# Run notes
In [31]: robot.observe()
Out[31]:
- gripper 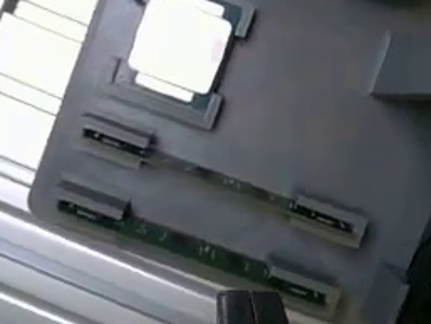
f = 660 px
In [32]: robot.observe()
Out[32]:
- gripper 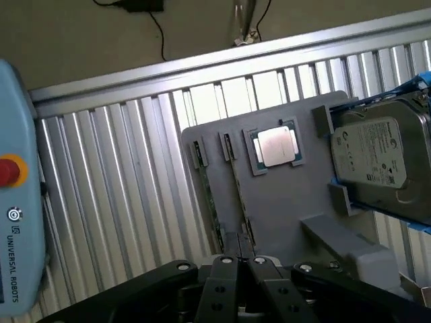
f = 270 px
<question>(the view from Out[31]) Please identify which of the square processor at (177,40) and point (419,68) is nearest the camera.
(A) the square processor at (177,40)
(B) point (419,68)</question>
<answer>B</answer>
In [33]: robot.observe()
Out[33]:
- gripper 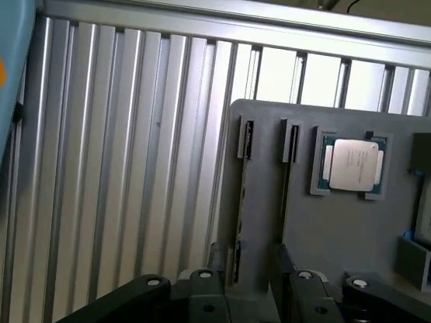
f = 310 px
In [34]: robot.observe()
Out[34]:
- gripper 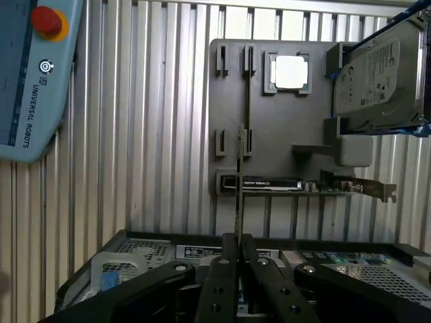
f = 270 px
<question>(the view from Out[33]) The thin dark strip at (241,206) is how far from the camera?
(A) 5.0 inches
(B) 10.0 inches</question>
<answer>B</answer>
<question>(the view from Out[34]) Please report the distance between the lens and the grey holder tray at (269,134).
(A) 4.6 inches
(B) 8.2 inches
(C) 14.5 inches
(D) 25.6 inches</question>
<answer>C</answer>
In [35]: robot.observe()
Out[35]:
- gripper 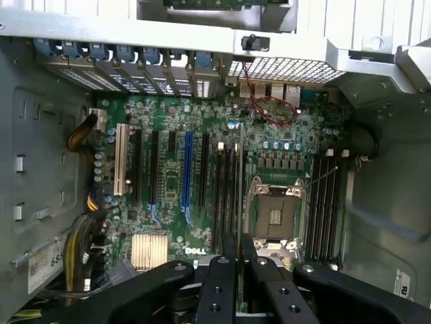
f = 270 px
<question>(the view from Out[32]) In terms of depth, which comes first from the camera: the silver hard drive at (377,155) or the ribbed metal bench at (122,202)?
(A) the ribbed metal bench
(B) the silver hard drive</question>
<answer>B</answer>
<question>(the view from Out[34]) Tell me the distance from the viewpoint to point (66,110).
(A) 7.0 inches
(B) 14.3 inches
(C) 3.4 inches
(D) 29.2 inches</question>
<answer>B</answer>
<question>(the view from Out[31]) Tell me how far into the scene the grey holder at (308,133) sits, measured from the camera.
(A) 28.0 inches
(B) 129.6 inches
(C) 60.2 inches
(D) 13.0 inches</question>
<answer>D</answer>
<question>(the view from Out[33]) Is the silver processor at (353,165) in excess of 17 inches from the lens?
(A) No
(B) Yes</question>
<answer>A</answer>
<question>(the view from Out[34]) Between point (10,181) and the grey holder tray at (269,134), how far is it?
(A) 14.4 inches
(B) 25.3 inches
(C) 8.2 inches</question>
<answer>A</answer>
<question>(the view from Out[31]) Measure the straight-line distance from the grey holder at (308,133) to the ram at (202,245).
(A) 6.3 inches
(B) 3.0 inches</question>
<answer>B</answer>
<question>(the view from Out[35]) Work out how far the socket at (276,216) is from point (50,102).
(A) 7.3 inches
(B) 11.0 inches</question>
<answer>B</answer>
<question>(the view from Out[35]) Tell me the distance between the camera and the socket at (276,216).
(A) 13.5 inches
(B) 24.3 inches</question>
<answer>A</answer>
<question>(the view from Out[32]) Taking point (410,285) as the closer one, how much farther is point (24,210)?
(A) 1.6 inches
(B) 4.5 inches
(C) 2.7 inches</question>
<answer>C</answer>
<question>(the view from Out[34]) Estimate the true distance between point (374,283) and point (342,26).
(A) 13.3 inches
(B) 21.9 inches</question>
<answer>A</answer>
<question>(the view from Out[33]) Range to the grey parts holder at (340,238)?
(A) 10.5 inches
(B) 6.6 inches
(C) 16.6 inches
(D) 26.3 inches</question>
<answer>A</answer>
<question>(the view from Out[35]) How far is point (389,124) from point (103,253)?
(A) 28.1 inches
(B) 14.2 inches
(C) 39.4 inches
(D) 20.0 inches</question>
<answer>B</answer>
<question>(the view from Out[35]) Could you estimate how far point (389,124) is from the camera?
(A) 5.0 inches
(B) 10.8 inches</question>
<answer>B</answer>
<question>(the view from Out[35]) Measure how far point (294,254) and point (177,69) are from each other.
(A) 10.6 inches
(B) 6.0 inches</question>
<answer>A</answer>
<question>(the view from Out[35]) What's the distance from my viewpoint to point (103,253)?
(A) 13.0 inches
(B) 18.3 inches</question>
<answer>A</answer>
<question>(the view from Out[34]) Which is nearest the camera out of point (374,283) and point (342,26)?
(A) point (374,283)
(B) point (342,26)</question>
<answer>A</answer>
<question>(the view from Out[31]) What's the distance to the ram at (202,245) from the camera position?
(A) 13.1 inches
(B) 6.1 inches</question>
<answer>A</answer>
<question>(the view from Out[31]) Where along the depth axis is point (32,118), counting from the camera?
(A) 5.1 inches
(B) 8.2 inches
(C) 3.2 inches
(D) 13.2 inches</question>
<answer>D</answer>
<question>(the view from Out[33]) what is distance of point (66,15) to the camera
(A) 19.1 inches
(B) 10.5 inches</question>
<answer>B</answer>
